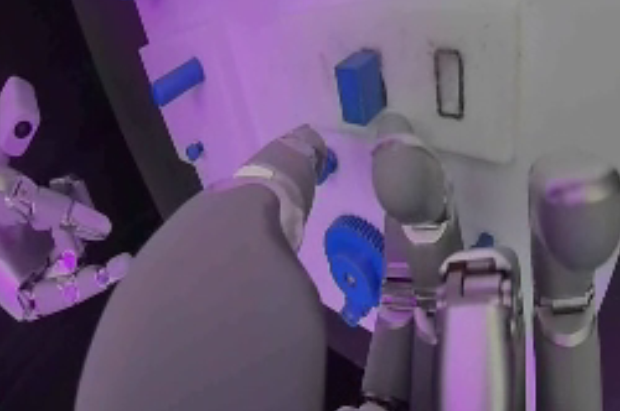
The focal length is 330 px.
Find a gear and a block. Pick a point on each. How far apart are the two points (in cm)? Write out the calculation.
Gear: pixel (345, 258), depth ≈ 21.0 cm
Block: pixel (355, 80), depth ≈ 12.6 cm
Difference across the image ≈ 6.4 cm
Depth difference = 21.0 - 12.6 = 8.4 cm
Straight-line distance = sqrt(difference across the image^2 + depth difference^2) = sqrt(6.4^2 + 8.4^2) = 10.6 cm
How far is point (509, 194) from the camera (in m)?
0.14
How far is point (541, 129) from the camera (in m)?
0.11
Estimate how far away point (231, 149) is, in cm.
24.3
